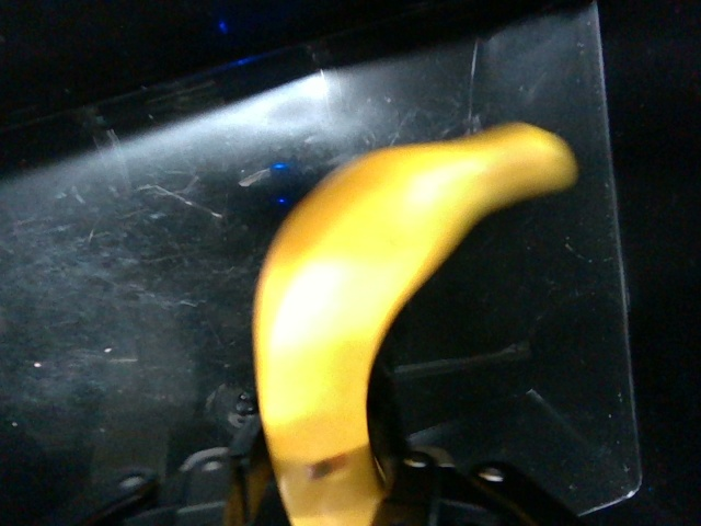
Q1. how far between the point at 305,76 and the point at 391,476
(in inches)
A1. That's roughly 5 in.

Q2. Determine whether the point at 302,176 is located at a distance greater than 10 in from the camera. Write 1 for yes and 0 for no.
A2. 0

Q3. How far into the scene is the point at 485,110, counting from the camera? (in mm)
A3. Close to 138 mm.

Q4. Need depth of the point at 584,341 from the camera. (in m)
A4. Maybe 0.17 m.

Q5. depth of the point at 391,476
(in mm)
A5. Estimated at 126 mm.

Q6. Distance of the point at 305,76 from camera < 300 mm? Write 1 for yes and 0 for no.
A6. 1

